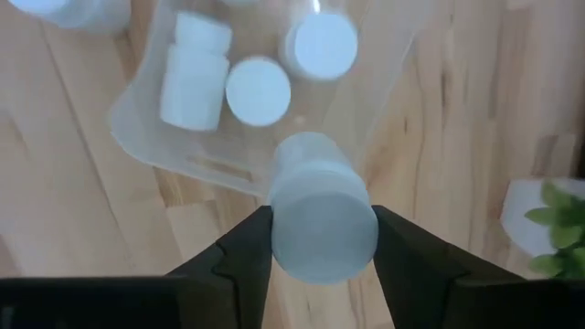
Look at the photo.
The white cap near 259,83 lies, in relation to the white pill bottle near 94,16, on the right side of it in the image.
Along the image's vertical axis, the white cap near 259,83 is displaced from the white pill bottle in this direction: down.
